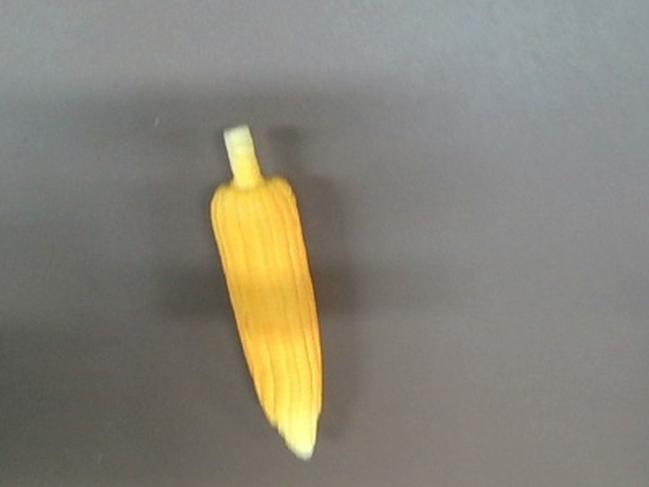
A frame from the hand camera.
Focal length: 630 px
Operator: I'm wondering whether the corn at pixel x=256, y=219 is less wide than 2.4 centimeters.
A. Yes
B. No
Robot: B.
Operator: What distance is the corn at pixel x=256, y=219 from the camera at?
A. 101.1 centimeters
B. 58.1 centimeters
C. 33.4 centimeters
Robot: C.
